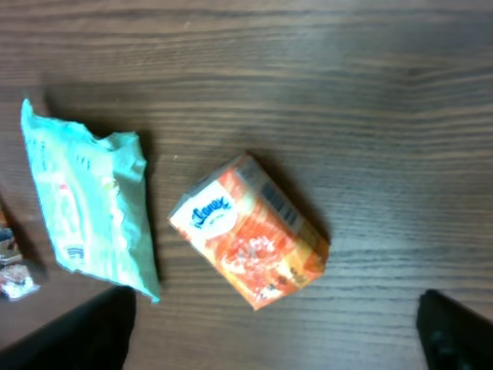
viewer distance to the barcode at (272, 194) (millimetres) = 171
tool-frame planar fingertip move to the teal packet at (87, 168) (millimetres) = 100 left, then 6 up
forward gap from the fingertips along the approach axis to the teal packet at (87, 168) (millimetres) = 89
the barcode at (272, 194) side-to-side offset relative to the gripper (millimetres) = 3 left
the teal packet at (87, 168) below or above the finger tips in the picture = above
